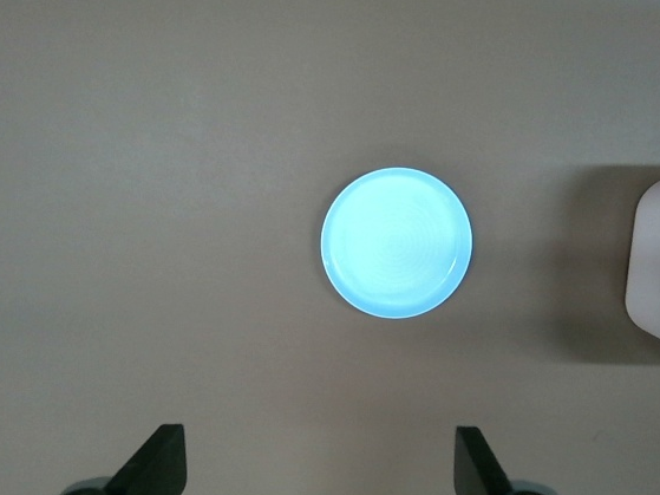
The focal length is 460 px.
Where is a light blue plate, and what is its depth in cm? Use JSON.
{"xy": [396, 233], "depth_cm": 57.7}
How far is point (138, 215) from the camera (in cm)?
57.9
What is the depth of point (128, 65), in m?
0.55
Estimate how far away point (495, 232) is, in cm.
58.2
